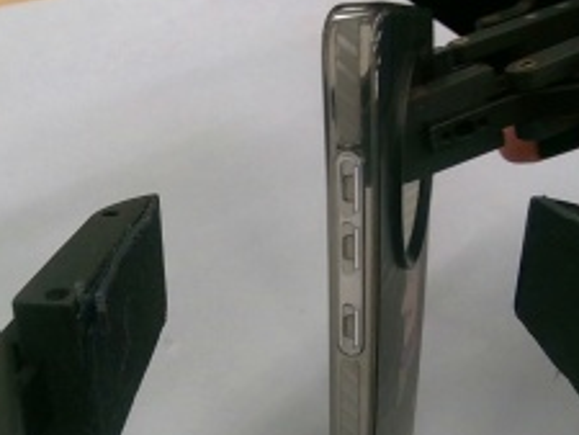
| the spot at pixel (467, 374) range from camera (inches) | 11.0 |
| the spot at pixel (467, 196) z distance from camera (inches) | 14.5 |
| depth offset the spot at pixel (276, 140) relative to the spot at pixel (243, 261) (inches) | 2.7 |
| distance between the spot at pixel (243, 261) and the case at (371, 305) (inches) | 7.1 |
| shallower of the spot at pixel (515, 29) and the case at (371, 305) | case at (371, 305) |
